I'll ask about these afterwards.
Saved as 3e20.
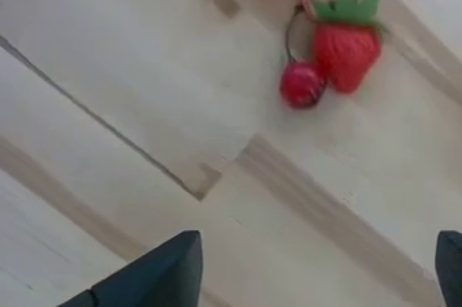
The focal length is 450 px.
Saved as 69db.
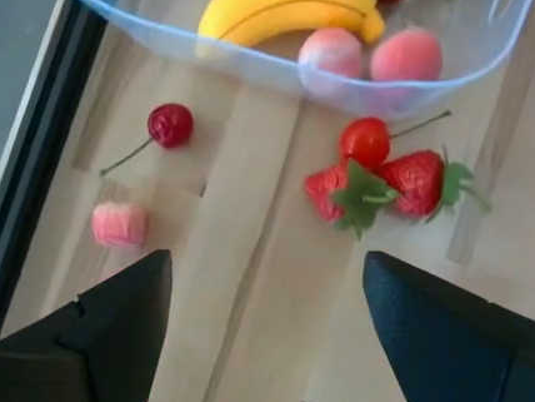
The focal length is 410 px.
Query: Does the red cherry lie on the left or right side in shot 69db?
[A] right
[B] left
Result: B
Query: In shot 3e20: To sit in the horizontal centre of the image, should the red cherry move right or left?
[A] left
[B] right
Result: A
